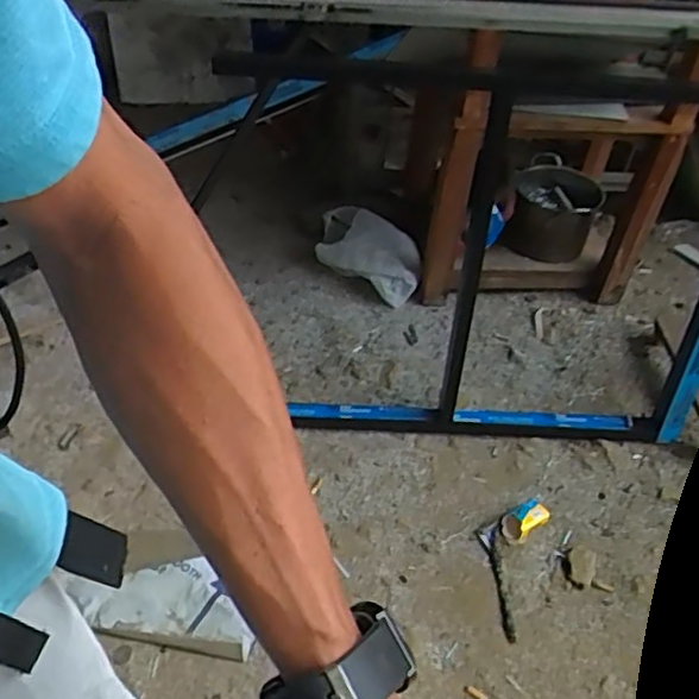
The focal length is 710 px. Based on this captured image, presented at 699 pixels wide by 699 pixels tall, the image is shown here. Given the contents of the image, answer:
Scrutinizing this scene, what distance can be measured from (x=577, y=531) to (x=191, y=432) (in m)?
1.23

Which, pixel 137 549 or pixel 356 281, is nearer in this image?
pixel 137 549

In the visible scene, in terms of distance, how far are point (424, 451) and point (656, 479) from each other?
47.0 centimetres

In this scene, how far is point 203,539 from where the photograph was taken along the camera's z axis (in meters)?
0.27

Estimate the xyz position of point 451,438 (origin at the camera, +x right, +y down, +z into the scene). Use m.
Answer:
(0.213, 0.186, 1.485)

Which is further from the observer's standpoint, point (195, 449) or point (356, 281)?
point (356, 281)

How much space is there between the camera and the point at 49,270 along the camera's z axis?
0.27m

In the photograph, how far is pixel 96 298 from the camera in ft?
0.86

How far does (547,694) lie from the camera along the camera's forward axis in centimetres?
112.5

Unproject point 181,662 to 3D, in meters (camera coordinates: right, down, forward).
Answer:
(-0.270, 0.503, 1.138)

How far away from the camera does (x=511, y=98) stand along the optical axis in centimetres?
146.1

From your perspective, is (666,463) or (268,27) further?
(666,463)

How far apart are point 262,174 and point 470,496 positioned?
1.19 meters

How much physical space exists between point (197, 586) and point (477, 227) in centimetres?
104.7

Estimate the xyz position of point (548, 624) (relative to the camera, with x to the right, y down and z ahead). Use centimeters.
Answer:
(34.1, 47.1, 121.2)

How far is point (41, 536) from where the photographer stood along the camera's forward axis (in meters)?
0.39

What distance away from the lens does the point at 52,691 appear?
0.47 meters

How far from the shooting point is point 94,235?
25.3 cm

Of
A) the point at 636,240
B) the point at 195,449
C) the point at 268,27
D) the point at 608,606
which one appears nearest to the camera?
the point at 195,449

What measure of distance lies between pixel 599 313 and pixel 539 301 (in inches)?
6.11

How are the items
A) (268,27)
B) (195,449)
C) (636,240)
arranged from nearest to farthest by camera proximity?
1. (195,449)
2. (268,27)
3. (636,240)

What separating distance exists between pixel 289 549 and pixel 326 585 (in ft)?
0.06

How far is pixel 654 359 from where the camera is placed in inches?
65.10
